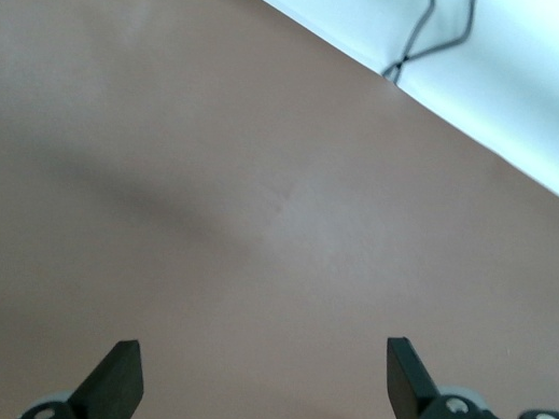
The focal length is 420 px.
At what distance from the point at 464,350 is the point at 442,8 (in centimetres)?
47.8

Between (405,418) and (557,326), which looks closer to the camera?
(405,418)

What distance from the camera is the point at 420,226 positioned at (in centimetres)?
57.8

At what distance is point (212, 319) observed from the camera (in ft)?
1.83

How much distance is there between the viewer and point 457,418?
9.9 cm

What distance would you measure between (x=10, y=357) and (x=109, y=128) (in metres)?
0.31

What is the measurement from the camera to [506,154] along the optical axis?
58.7 cm

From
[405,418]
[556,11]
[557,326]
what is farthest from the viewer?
[557,326]

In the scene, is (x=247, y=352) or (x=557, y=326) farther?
(x=557, y=326)

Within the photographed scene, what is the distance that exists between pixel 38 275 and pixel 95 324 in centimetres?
9.5

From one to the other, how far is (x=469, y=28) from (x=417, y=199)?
0.810 feet

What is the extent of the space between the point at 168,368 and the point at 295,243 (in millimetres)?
232

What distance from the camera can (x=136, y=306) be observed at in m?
0.55

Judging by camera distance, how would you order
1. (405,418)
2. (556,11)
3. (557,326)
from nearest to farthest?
(405,418), (556,11), (557,326)

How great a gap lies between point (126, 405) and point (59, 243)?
461mm

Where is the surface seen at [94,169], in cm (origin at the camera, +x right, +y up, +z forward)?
(-23.8, 5.2, 54.0)

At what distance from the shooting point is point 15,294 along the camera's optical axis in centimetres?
53.6

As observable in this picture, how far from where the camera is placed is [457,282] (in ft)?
1.92

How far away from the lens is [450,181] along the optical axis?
57.9 centimetres

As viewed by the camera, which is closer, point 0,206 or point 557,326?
point 0,206

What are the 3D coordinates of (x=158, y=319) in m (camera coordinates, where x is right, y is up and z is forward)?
(-0.157, -0.143, 0.552)

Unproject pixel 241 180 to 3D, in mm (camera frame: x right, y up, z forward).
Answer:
(-50, 39, 555)

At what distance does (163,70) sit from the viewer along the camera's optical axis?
543mm
